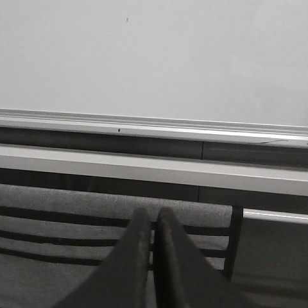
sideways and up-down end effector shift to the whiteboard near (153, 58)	0 centimetres to the right / 5 centimetres up.
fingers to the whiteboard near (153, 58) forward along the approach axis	15 centimetres.
